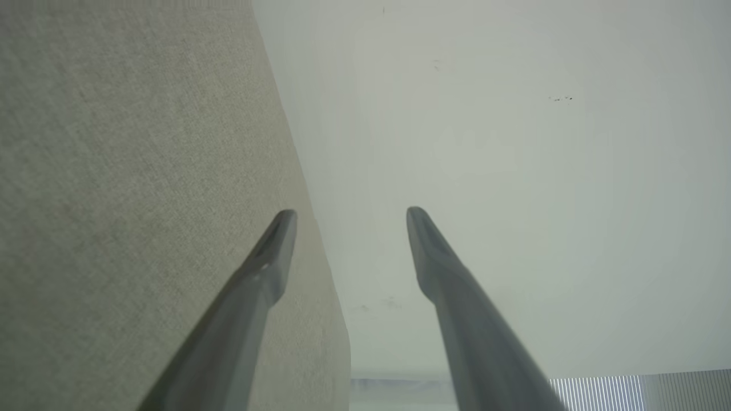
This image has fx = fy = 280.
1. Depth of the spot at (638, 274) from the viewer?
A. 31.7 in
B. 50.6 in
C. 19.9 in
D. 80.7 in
A.
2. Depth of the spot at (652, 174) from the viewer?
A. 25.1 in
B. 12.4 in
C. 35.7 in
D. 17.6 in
A.
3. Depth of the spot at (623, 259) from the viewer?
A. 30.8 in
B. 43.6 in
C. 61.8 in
A.
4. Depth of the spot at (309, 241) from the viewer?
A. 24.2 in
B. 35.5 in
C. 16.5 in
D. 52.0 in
C.
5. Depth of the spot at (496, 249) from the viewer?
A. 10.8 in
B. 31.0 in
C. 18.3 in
B.
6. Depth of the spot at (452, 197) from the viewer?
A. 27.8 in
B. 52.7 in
A.
